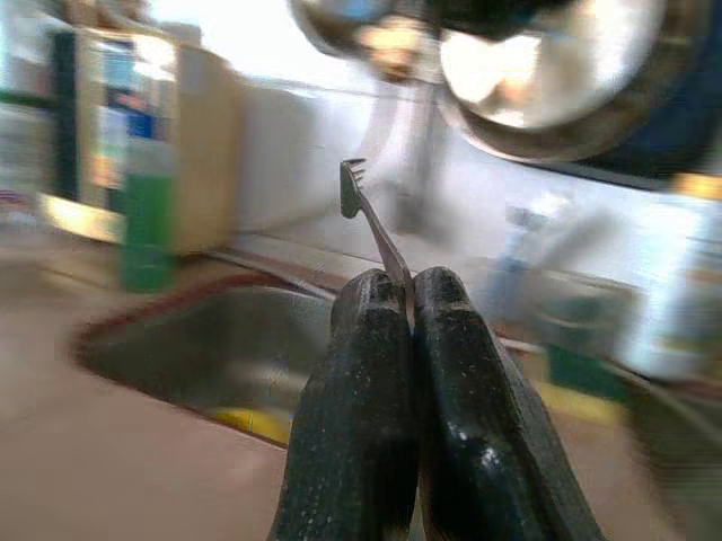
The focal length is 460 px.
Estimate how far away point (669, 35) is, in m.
0.442
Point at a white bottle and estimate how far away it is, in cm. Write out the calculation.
Location: (672, 337)
Endpoints: (662, 379), (699, 175)
Size in pixels = √((699 - 662)² + (379 - 175)²) = 207 px
Real size ≈ 21.9 cm
Depth = focal length × real size / size in pixels = 460 × 21.9 / 207 = 48.7 cm
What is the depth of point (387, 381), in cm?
6.2
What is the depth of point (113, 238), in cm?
60.8
